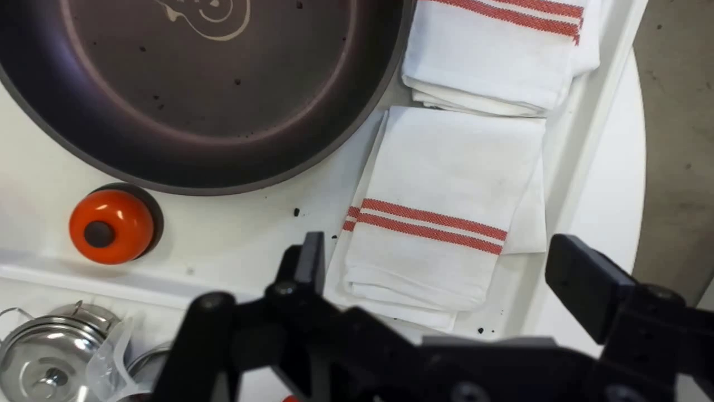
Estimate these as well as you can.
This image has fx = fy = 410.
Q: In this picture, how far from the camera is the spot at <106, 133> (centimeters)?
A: 33.2 cm
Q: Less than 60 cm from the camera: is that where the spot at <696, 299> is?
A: no
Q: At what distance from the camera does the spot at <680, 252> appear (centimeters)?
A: 127.9 cm
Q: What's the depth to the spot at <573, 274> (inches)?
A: 5.5 in
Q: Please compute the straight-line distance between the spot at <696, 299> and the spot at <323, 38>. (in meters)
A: 1.540 m
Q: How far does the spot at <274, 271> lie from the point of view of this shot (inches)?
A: 15.5 in
